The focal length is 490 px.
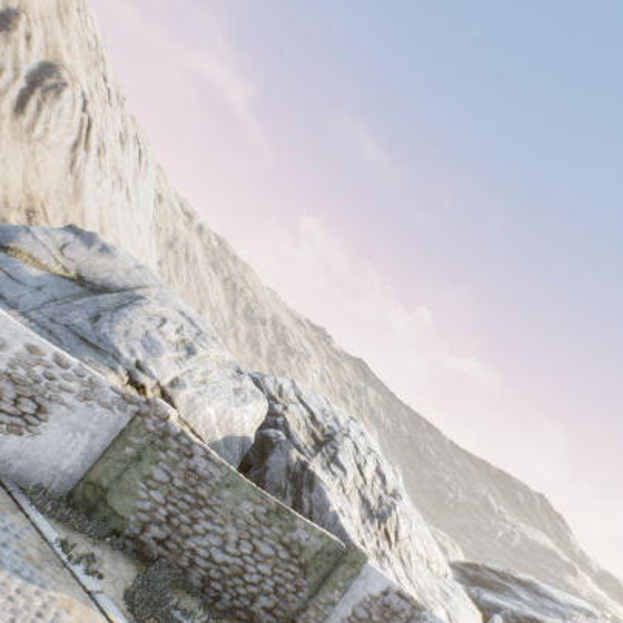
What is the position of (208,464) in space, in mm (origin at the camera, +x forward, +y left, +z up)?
(12204, 2479, -3890)

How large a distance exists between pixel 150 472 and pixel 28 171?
2763 centimetres

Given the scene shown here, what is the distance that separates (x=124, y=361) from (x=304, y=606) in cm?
793

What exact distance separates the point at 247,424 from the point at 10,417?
665cm

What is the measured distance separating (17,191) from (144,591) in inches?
1093

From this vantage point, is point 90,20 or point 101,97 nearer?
point 101,97

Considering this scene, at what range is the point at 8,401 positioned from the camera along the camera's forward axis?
37.4ft

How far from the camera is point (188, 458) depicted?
12.2 metres

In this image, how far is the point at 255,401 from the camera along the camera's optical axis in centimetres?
1708

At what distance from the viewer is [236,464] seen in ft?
51.5

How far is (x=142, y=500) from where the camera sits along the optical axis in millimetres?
11901

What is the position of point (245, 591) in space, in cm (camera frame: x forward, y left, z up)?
(1194, 164, -717)

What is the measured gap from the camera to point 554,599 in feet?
88.9

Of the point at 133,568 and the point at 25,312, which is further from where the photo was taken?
the point at 25,312

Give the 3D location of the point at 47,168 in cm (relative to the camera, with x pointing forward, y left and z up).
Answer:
(3530, 1640, 856)

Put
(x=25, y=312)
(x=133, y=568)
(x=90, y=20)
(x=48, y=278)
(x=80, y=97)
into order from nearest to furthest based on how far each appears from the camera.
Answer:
(x=133, y=568), (x=25, y=312), (x=48, y=278), (x=80, y=97), (x=90, y=20)

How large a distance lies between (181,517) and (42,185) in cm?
2868

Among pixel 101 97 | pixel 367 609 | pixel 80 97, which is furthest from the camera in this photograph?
pixel 101 97

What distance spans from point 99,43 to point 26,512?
6808 centimetres

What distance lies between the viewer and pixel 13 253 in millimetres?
15508

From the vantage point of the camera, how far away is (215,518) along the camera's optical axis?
12.1m

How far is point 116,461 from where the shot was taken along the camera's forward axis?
11891 millimetres

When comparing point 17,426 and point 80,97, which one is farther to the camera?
point 80,97
